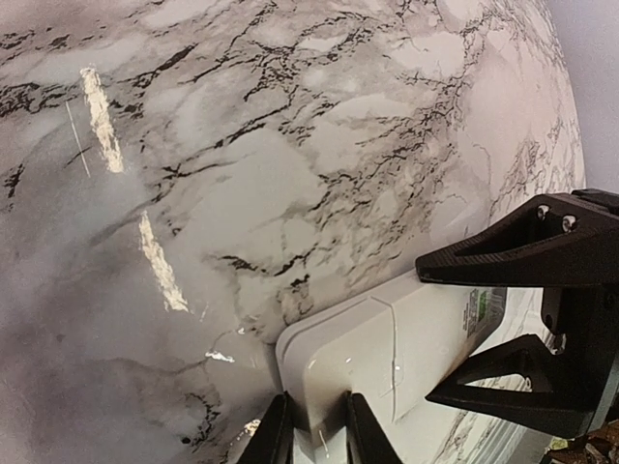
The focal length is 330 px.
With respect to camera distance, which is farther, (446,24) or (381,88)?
(446,24)

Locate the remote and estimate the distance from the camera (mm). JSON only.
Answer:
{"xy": [406, 329], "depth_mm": 105}

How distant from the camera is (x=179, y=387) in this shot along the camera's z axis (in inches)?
3.14

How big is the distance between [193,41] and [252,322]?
0.082 m

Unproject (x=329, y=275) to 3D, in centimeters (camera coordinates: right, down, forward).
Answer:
(0.5, 1.2, 10.7)

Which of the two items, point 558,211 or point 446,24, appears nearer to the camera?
point 558,211

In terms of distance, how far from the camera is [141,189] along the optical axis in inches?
2.83

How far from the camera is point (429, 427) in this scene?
0.520ft

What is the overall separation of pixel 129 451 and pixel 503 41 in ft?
1.050

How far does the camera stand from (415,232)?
0.132 m

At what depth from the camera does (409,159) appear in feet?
0.418

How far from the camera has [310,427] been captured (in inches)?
3.35

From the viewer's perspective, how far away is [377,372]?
99mm

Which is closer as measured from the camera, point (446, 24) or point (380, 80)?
point (380, 80)

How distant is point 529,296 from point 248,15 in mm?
282

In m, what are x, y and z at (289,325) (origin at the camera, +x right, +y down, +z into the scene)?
(-0.008, 0.027, 0.100)

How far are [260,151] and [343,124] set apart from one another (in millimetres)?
33

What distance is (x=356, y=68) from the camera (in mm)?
109
